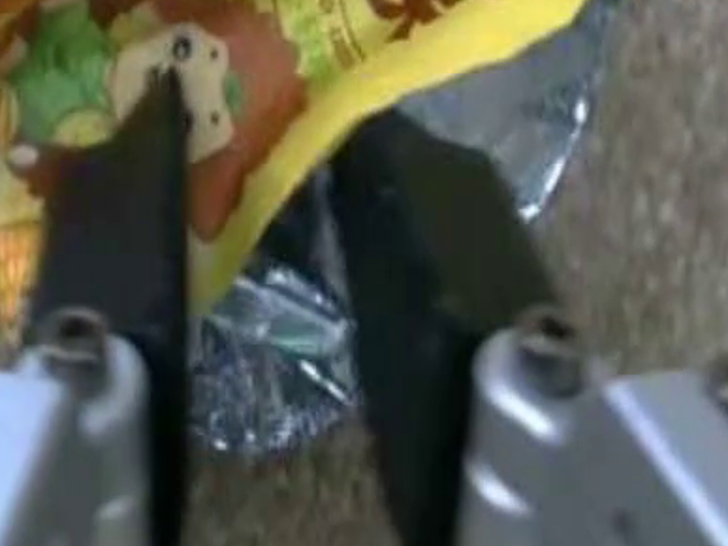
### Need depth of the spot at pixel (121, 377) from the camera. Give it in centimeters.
8.2

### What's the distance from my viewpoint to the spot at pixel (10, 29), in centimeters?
11.9

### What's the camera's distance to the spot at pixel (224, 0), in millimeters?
128

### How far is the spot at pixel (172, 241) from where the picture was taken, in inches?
3.8

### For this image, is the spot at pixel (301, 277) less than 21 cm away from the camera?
Yes

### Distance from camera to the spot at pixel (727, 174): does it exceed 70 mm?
Yes

